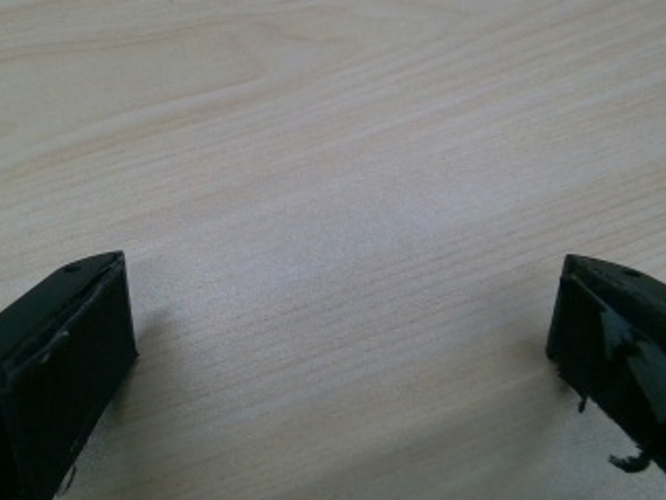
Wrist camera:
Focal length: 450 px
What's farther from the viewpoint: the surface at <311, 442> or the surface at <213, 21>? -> surface at <213, 21>
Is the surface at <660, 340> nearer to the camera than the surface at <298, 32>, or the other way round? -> surface at <660, 340>
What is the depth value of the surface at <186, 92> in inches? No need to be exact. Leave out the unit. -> 5
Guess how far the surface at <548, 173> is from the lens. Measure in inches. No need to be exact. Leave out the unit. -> 5
